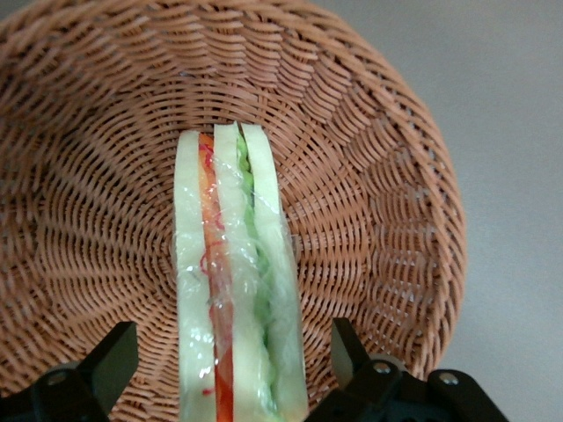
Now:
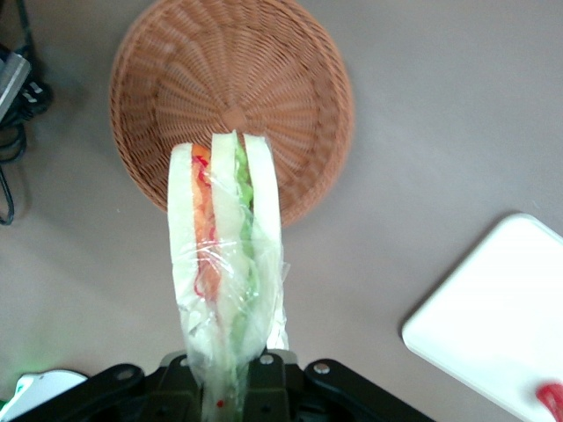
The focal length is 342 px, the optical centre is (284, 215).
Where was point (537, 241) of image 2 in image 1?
out of view
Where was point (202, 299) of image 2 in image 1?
moved
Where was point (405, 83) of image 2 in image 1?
[525, 214]
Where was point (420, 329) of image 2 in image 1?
out of view
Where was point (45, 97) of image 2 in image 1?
out of view
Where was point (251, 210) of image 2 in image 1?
moved
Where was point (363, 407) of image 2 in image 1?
on the gripper
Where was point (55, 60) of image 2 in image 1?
out of view
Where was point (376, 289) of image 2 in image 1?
out of view
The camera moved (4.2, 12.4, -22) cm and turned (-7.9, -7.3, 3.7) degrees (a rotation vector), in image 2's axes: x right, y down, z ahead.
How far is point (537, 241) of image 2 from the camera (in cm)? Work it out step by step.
In image 1: out of view, so can't triangulate
Depth ≈ 48.3 cm
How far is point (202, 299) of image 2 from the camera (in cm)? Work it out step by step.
In image 1: it moved, so can't triangulate
Depth ≈ 12.3 cm
